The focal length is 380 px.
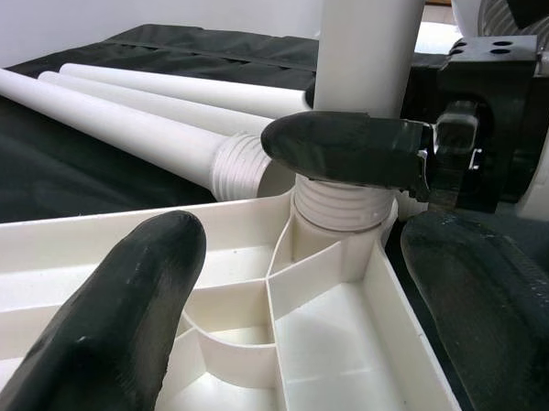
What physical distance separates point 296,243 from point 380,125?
8.0cm

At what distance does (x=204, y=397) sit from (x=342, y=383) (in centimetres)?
5.5

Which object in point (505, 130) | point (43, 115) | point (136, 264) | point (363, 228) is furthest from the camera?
point (43, 115)

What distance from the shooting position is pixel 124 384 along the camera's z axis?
0.188 ft

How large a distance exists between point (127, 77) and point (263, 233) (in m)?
0.260

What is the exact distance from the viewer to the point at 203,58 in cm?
49.5

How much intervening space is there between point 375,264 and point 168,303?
11.9 cm

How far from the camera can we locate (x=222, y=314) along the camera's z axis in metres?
0.163

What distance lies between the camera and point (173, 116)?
305 mm

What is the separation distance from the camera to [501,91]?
11.6 centimetres

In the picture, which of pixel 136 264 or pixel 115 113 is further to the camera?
pixel 115 113

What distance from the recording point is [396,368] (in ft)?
0.490

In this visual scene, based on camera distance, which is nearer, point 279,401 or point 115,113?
point 279,401

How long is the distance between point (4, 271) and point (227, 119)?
172 millimetres

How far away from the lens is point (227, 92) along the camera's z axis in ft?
1.059

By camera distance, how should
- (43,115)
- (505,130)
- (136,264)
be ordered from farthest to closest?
(43,115)
(505,130)
(136,264)

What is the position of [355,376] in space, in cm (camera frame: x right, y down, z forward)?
(3.3, 7.0, 15.0)

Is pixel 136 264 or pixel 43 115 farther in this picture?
pixel 43 115

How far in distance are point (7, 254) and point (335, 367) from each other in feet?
0.561

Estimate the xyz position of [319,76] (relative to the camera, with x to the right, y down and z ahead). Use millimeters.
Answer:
(18, -51, 149)

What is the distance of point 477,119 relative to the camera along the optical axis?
12.0 cm

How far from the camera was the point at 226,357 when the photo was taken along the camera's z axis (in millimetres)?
144

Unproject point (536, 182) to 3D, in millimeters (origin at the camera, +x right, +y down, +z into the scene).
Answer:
(83, -7, 118)
